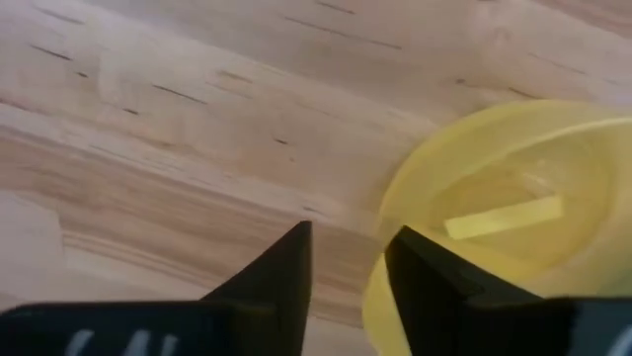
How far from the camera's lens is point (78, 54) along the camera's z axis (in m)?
0.114

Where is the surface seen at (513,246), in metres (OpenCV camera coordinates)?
(0.085, 0.030, 0.140)

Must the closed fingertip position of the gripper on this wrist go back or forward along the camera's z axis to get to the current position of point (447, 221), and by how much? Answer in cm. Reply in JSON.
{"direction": "forward", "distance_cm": 2.6}

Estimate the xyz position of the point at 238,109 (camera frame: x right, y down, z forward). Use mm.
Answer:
(-31, -26, 121)

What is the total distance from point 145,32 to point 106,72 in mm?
23

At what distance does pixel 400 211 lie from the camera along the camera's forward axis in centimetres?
13.5

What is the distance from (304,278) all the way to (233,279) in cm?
2.1

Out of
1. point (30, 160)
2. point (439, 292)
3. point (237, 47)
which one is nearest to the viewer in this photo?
point (439, 292)

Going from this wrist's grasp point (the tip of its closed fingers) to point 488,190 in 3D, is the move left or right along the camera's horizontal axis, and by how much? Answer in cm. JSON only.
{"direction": "right", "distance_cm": 5.6}

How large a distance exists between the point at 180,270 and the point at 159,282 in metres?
0.017

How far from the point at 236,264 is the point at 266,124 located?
0.077m

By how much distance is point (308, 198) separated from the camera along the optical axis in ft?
0.456

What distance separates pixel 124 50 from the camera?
113mm

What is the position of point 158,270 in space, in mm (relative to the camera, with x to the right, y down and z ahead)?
(-85, 48, 166)

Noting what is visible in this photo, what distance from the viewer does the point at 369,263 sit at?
0.509 ft

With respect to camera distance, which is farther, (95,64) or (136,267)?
(136,267)

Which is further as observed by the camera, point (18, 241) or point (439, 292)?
point (18, 241)

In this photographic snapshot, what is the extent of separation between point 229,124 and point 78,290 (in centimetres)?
14.1

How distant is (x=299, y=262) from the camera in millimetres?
75

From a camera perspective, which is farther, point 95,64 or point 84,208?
point 84,208

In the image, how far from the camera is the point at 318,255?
155 millimetres

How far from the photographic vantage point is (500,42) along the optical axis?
0.343 ft

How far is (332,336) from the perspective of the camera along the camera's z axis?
7.27 inches

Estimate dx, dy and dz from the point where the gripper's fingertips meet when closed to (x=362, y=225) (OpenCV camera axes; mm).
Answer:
(9, 3, 35)

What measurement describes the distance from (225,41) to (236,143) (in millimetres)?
38

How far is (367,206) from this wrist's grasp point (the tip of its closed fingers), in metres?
0.032

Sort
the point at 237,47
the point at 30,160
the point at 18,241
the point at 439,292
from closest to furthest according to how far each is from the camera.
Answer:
the point at 439,292
the point at 237,47
the point at 30,160
the point at 18,241
